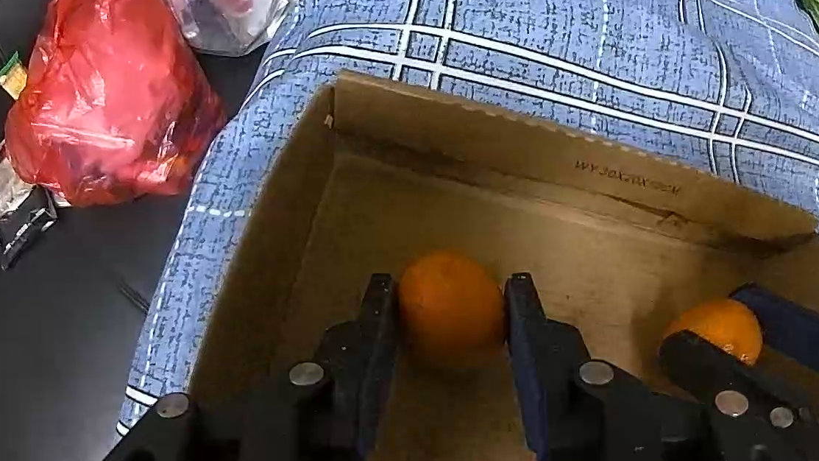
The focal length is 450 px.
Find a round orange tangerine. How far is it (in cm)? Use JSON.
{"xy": [452, 307], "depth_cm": 10.5}
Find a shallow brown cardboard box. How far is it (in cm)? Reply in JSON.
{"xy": [623, 180], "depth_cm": 14.3}
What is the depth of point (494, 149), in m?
0.14
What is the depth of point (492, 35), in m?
0.18
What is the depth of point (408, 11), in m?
0.18
